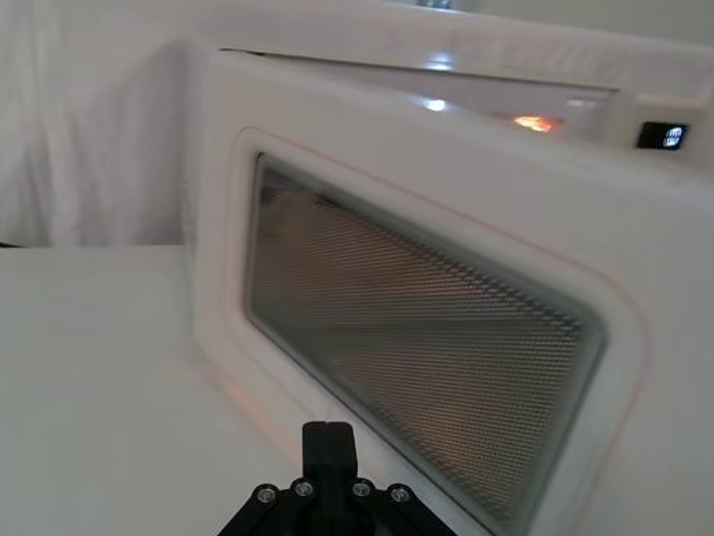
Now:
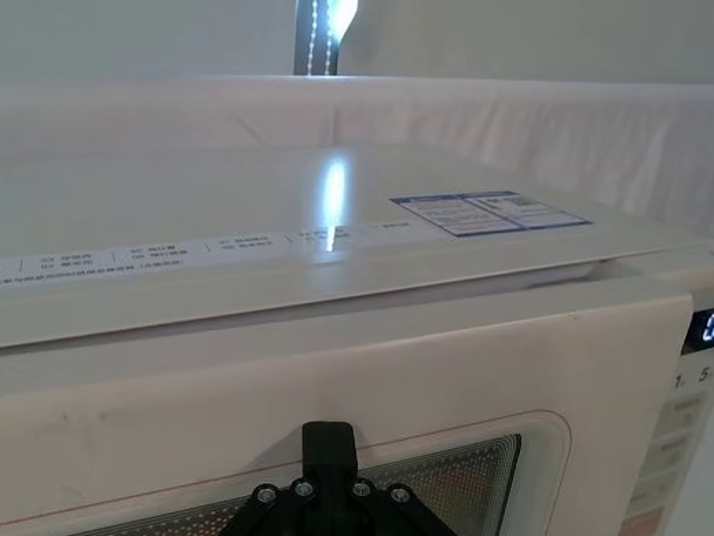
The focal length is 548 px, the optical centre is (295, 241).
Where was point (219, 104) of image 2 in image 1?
[377, 19]
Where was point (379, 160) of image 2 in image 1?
[484, 62]
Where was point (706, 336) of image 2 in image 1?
[667, 142]
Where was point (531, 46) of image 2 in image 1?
[611, 12]
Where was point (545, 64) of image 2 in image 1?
[622, 28]
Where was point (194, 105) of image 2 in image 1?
[362, 18]
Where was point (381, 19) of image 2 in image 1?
out of view
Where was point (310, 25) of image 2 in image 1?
out of view
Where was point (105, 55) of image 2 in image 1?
out of view
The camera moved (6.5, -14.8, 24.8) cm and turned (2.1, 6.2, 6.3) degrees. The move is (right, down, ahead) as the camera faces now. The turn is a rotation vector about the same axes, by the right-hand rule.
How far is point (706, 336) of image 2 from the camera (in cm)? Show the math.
In image 1: (667, 142)
Lens distortion: small
With the camera's turn undone = (667, 142) rotated by (-2.1, -6.2, -6.3) degrees = (573, 134)
Disparity in y = 134 - 336 = -202 px
Pixels from centre = 134 - 241 = -107 px
Depth = (focal length × move down - pixels from centre × move ahead) / disparity = (548 × (-14.8) - (-107) × 24.8) / (-202) = (-8110.4 - (-2653.6)) / (-202) = -5456.8 / (-202) = 27.0 cm
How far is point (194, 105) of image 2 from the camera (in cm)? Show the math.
In image 1: (362, 18)
Lens distortion: small
With the camera's turn undone = (362, 18) rotated by (-2.1, -6.2, -6.3) degrees = (279, 39)
Disparity in x = 279 - 194 = 85 px
Pixels from centre = 279 - 295 = -16 px
Depth = (focal length × move right - pixels from centre × move ahead) / disparity = (548 × 6.5 - (-16) × 24.8) / 85 = (3562 - (-396.8)) / 85 = 3958.8 / 85 = 46.6 cm
